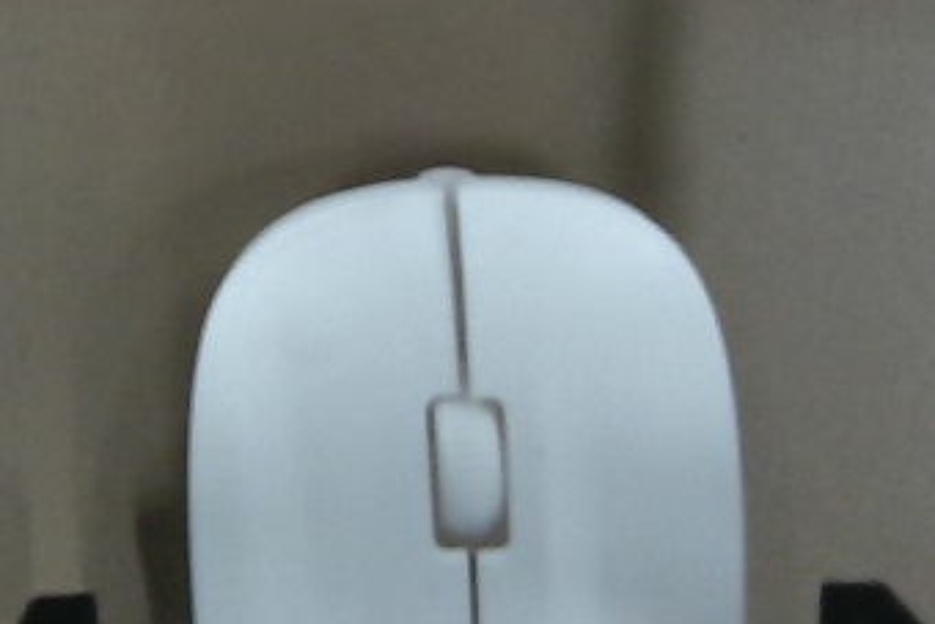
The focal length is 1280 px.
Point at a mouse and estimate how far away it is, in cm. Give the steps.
Pixel: (466, 468)
Opposite edges: (191, 496), (741, 496)
Apparent size = 741 - 191 = 550 px
Actual size: about 5.6 cm
Depth = focal length * actual size / apparent size = 1280 * 5.6 / 550 = 13.0 cm
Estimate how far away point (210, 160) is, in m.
0.142
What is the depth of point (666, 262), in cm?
13.0
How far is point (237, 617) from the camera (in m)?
0.131
